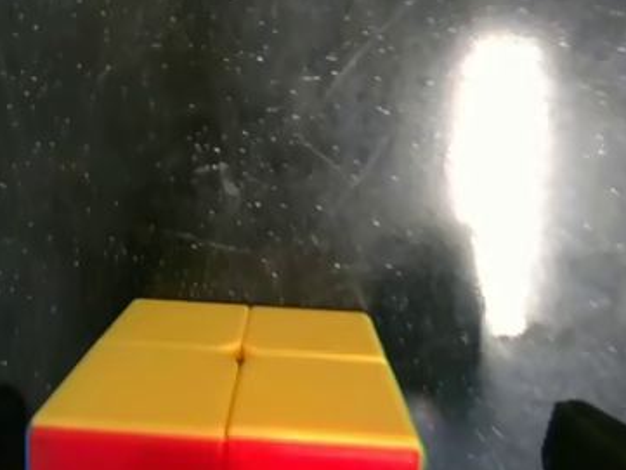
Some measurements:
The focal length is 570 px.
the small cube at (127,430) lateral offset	Left 2 cm
